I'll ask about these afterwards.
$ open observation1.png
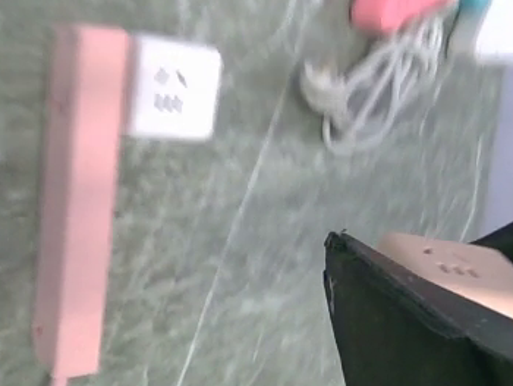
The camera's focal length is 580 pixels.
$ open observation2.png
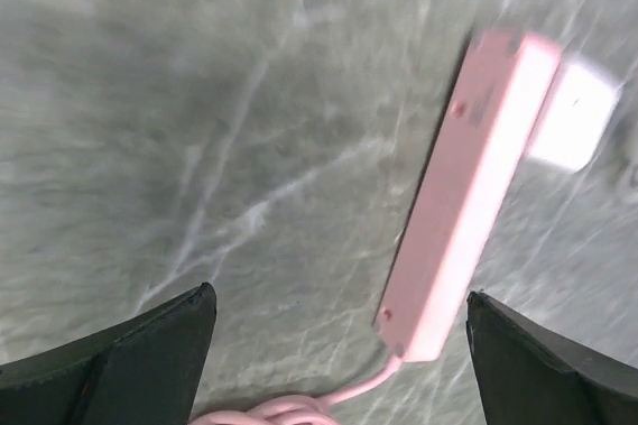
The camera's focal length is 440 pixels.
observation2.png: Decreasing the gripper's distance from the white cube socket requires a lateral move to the right.
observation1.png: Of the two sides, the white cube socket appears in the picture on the left.
